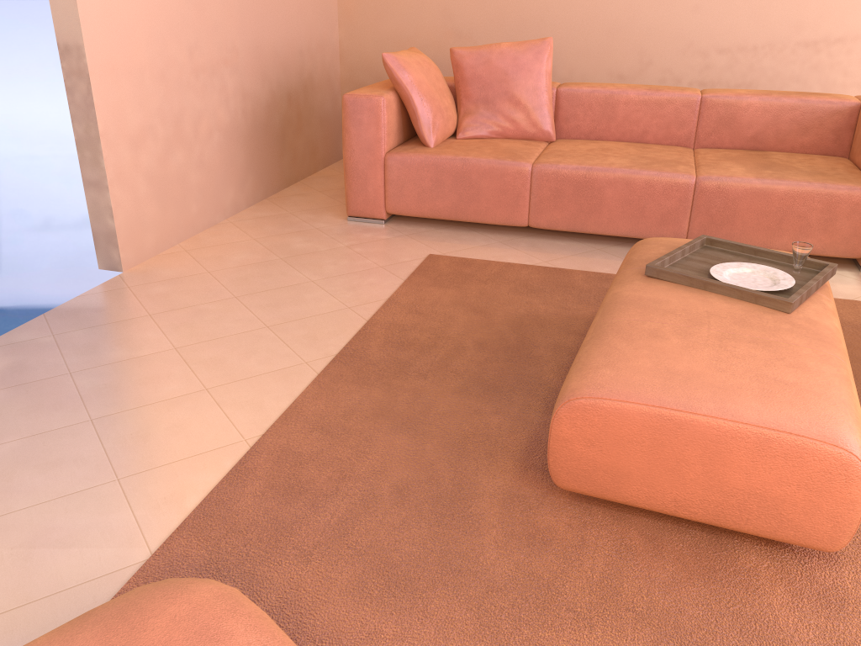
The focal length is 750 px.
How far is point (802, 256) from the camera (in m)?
2.283
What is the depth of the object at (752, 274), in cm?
225.1
